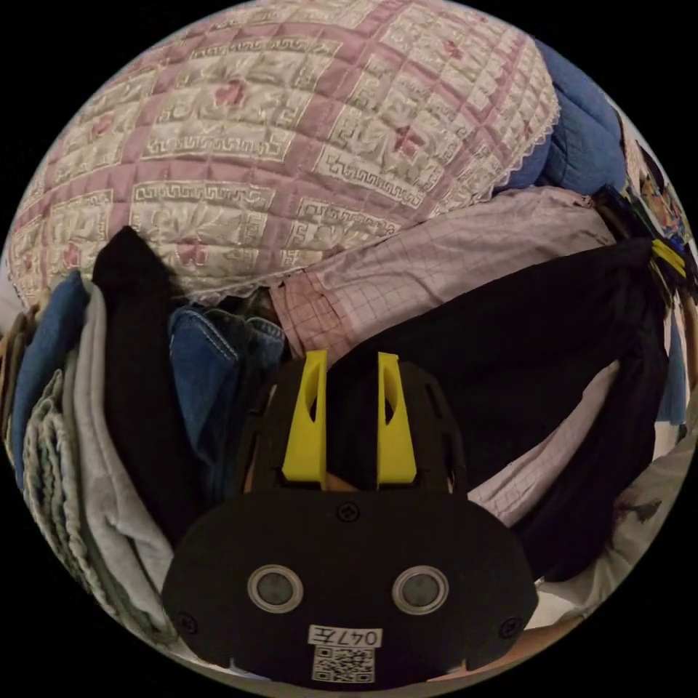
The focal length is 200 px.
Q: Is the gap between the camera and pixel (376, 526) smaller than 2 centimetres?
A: no
